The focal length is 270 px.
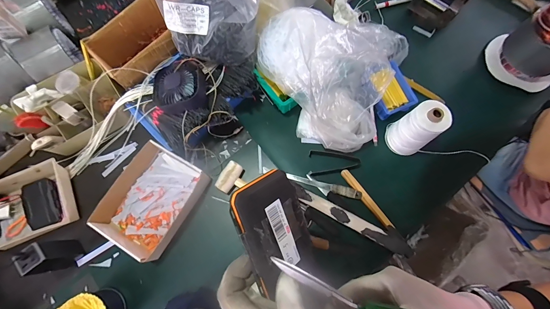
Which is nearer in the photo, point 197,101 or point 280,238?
point 280,238

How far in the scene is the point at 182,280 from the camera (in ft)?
2.281

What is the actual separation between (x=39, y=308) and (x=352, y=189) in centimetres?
82.3

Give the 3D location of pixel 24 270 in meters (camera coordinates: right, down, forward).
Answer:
(-0.521, 0.241, 0.571)

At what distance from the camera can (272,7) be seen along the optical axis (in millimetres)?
729

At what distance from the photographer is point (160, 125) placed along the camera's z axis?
683mm

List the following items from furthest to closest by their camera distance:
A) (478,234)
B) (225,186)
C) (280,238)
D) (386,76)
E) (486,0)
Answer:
(478,234) > (486,0) > (225,186) > (386,76) > (280,238)

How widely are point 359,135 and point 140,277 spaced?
0.664 meters

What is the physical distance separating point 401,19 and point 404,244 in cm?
70.0

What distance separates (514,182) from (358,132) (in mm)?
622

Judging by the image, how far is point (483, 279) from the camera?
1.542 m

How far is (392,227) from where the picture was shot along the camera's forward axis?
681 millimetres

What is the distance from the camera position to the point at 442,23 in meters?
0.843

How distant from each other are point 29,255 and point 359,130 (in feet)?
2.676

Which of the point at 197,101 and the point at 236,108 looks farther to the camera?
the point at 236,108

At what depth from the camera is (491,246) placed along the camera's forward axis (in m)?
1.448

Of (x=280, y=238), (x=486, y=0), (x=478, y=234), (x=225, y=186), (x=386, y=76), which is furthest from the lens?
(x=478, y=234)

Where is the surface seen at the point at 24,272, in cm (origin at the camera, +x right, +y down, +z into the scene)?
(-52.1, 24.4, 57.2)

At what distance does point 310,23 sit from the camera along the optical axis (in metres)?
0.600

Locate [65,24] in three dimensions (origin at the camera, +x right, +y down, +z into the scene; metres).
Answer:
(-0.629, -0.392, 0.813)

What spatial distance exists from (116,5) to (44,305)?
894 millimetres

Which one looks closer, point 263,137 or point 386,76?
point 386,76

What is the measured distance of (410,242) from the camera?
1.366 metres
